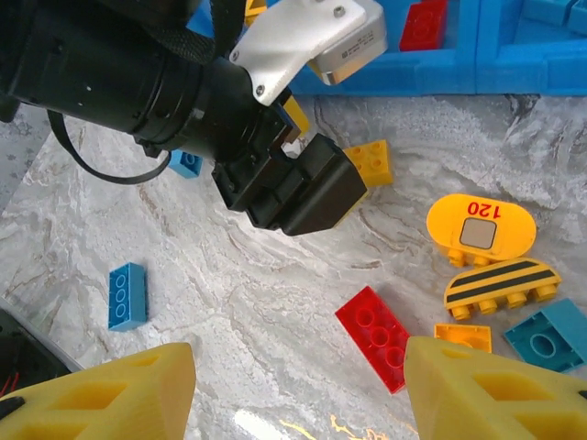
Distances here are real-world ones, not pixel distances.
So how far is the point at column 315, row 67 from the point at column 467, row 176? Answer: 0.151m
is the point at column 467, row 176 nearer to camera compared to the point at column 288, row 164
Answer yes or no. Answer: no
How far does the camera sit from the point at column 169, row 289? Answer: 0.367m
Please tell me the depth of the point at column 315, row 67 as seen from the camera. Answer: 0.195m
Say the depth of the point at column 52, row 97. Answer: 0.144m
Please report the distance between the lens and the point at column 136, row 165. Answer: 0.476m
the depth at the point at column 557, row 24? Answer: 0.277m
